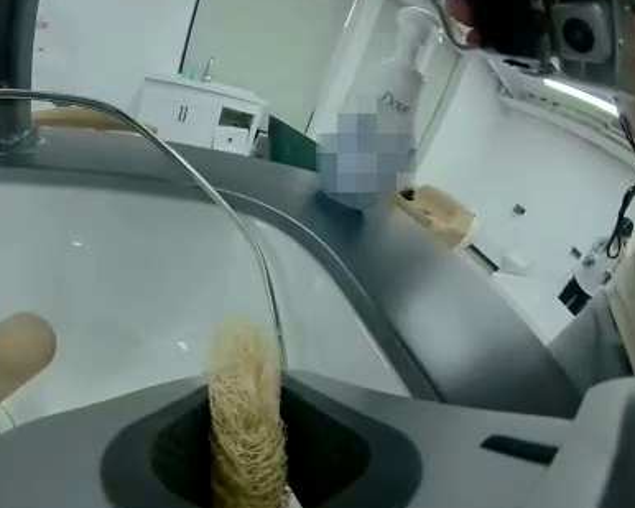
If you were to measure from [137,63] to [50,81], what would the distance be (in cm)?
81.7

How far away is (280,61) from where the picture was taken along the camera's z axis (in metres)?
2.17

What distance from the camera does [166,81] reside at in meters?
1.37

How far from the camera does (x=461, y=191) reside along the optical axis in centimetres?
348.2

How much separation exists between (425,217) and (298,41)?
2.17 m

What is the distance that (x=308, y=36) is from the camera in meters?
2.13

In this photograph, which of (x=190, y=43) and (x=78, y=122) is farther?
(x=190, y=43)

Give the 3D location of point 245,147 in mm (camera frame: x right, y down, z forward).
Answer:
(-602, -960, 2019)

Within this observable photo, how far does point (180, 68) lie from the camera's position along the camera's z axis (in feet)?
5.55

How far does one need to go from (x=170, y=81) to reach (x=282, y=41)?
1.33 metres

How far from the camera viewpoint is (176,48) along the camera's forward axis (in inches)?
61.42

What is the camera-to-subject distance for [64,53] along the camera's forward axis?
100.7 centimetres

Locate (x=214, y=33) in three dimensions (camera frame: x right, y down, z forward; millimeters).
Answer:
(-827, -2088, 1696)

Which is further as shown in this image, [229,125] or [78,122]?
[229,125]

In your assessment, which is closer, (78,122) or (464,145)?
(78,122)

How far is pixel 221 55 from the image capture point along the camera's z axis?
1853 millimetres

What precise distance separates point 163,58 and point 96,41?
638mm
